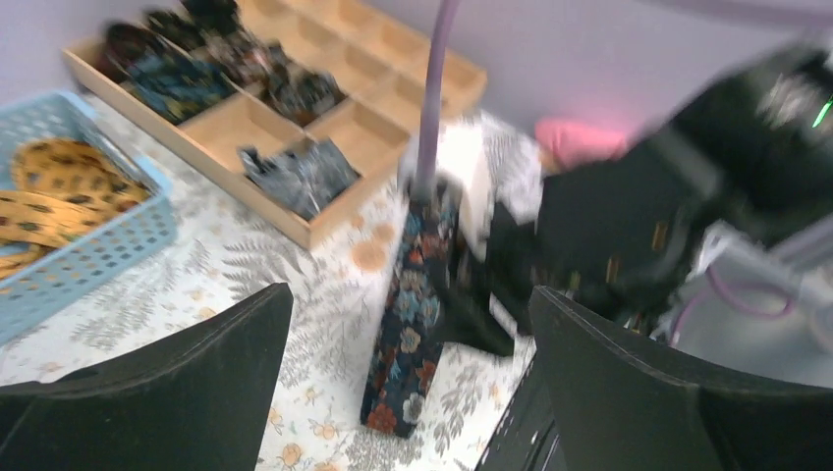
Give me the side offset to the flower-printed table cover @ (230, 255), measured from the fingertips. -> 0.221 m to the left
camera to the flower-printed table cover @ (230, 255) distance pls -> 0.499 m
